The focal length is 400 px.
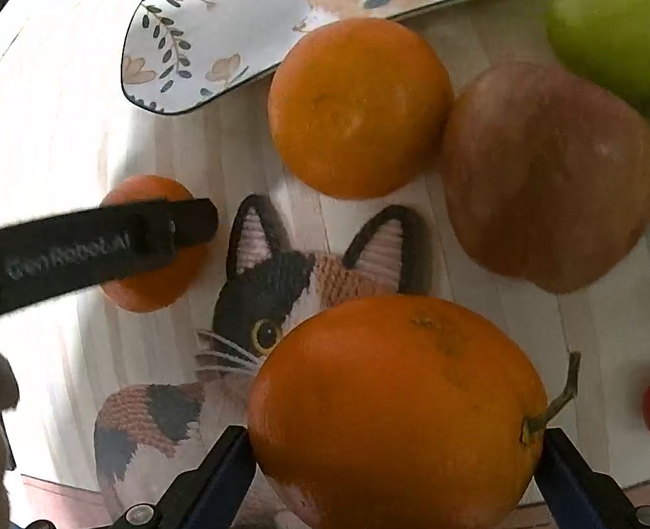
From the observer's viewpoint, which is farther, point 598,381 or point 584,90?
point 598,381

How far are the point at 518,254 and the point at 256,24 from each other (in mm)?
165

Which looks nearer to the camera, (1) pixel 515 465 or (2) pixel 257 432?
(1) pixel 515 465

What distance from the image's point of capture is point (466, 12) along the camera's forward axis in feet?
0.46

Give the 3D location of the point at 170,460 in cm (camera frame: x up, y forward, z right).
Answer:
(-9.8, 18.7, -8.6)

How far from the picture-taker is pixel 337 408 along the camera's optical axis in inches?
3.42

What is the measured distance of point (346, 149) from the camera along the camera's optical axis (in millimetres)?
110

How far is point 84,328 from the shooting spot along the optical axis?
0.22 metres

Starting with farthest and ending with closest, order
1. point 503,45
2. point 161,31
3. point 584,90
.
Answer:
point 161,31 → point 503,45 → point 584,90

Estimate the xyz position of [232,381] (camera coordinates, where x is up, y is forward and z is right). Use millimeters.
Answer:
(-50, 171, -42)

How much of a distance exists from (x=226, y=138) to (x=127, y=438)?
0.17 m

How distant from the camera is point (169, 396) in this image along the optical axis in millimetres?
187

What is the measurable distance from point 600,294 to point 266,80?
16.5cm

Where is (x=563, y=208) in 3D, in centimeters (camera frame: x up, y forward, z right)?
(1.5, 8.1, 5.3)

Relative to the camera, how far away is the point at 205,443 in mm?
176

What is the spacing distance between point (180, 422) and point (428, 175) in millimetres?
161

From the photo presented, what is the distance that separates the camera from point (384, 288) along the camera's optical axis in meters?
0.14

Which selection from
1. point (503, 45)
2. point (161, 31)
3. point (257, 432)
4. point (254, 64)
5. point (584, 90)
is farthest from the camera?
point (161, 31)

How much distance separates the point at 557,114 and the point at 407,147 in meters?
0.04

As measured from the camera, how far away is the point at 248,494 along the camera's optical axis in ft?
0.54

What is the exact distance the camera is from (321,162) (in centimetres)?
11.4

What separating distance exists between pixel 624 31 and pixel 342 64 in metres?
0.08

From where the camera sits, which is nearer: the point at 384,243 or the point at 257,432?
the point at 257,432
